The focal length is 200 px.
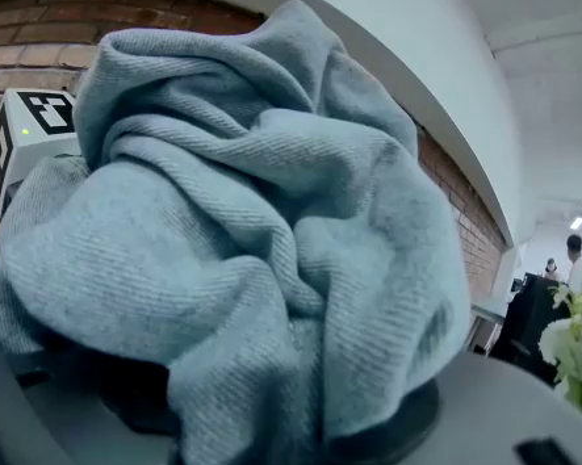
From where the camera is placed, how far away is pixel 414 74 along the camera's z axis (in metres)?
0.33

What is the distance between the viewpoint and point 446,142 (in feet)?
1.79

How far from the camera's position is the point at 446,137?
1.696 feet

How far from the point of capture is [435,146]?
2.014ft

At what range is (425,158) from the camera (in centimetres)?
59.2

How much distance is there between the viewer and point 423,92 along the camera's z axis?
0.38 m

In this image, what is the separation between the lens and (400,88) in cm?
39.4

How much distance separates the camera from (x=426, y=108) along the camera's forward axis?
1.400 feet
